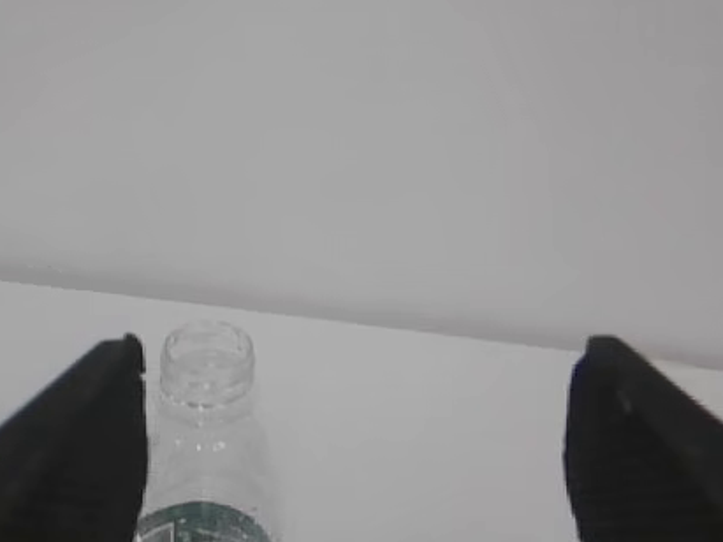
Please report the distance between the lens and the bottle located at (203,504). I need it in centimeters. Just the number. 29.0
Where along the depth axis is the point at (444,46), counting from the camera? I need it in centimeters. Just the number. 50.8
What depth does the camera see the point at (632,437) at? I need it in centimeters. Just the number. 9.9
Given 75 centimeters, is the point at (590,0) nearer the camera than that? Yes
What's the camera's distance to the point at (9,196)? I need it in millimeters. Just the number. 583
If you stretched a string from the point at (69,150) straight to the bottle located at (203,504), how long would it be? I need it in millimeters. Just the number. 342
